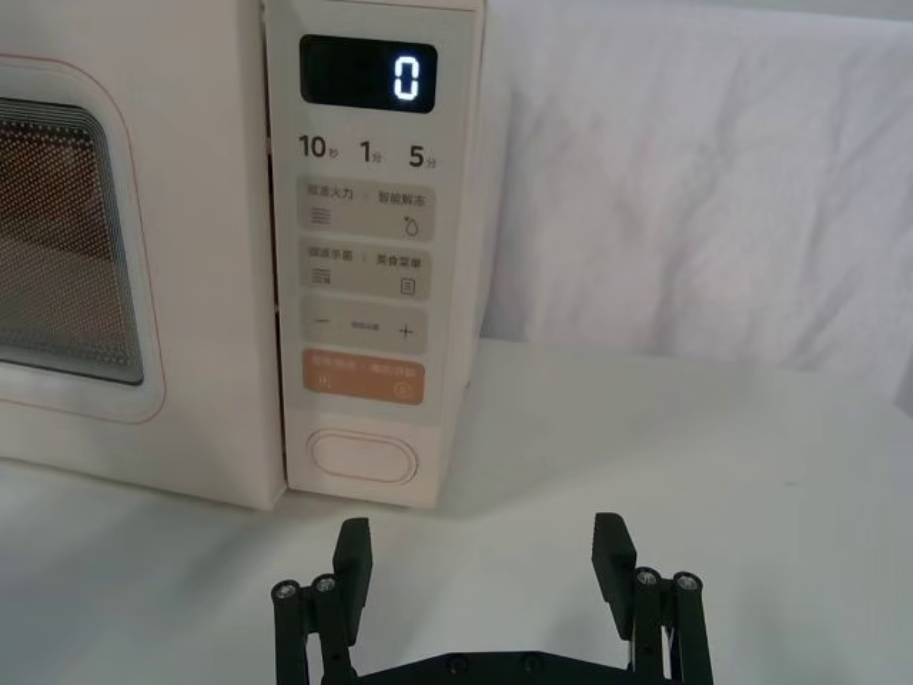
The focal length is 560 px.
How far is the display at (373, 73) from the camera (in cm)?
21.2
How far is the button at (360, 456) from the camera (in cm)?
28.8
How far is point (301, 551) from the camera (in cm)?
27.7
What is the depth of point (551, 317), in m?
0.595
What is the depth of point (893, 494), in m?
0.360
